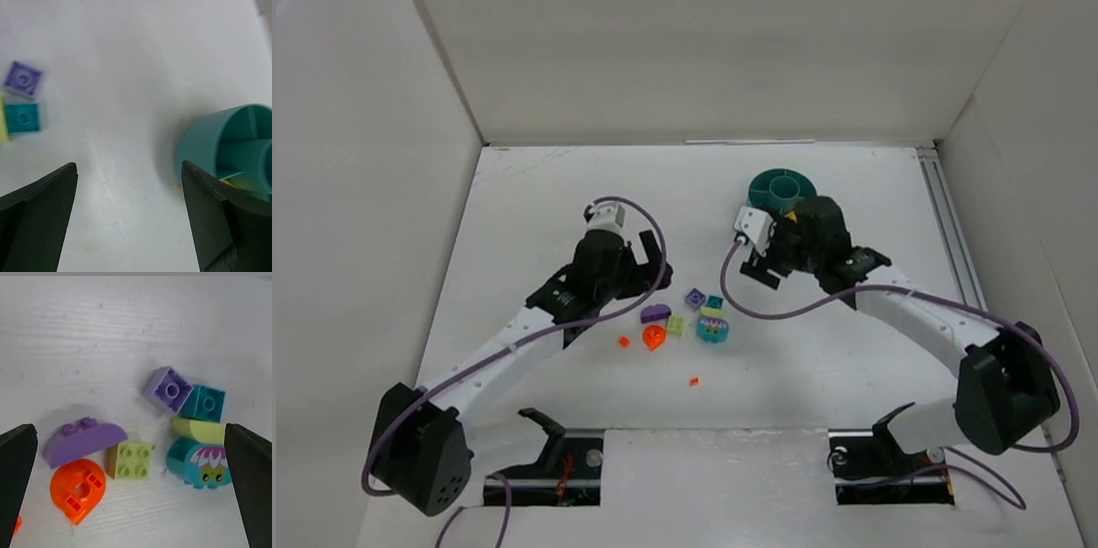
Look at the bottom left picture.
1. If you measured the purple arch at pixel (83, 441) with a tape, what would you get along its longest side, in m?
0.06
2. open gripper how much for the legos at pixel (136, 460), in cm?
4
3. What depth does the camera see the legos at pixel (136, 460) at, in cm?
27
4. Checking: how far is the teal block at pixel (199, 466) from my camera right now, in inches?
11
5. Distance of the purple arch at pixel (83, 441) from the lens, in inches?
9
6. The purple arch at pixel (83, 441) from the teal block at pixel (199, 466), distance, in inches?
4
